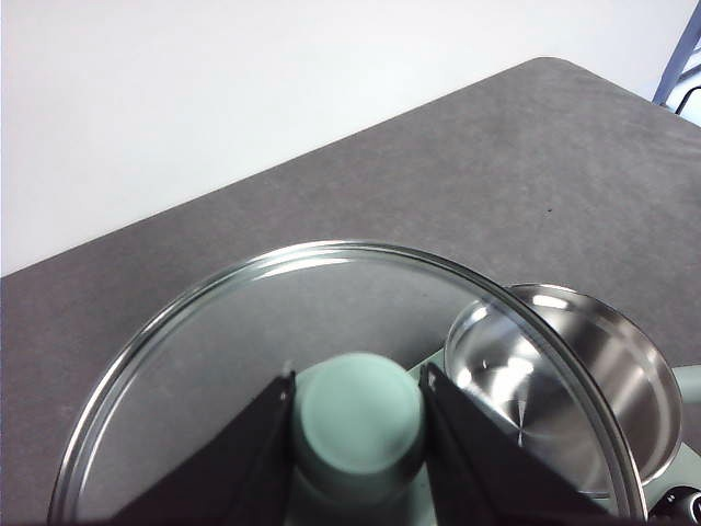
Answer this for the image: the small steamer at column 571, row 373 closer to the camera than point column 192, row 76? yes
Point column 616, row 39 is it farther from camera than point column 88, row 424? yes
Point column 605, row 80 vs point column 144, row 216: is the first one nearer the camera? no
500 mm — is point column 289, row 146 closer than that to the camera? no
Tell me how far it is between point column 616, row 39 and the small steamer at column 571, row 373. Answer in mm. 1206 mm
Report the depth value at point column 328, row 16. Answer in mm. 613 mm
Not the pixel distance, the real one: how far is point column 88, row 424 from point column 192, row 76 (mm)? 493 mm
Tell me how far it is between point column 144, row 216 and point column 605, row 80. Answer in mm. 816 mm
